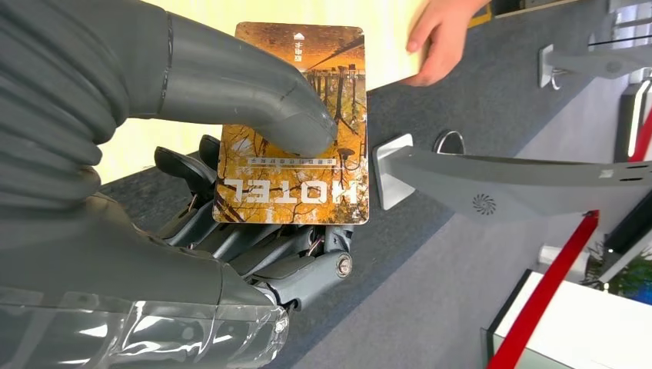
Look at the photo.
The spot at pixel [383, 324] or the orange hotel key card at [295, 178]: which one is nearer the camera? orange hotel key card at [295, 178]
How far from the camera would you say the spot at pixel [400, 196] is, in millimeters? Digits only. 1760
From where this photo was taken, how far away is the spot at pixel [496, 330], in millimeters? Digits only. 2892
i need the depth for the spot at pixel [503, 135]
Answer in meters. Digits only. 2.644
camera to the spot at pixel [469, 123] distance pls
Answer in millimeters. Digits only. 2240
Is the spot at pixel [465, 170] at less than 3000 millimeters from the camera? yes
